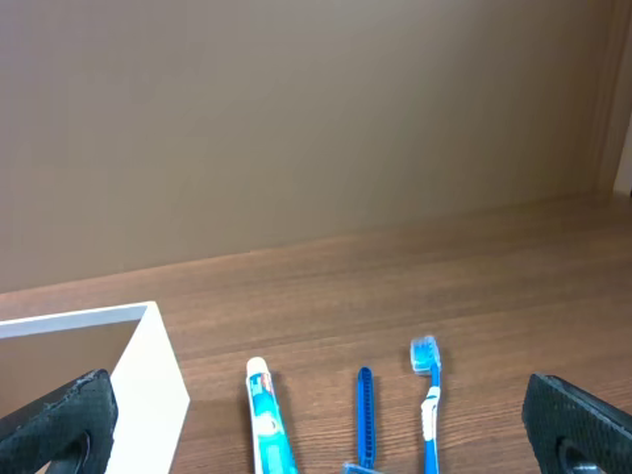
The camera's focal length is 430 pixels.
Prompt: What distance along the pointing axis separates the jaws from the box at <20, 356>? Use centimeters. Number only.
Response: 18.3

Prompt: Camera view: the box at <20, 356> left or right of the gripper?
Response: left

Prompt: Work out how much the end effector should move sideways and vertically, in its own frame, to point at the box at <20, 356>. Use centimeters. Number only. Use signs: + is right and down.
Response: -23.9, 14.8

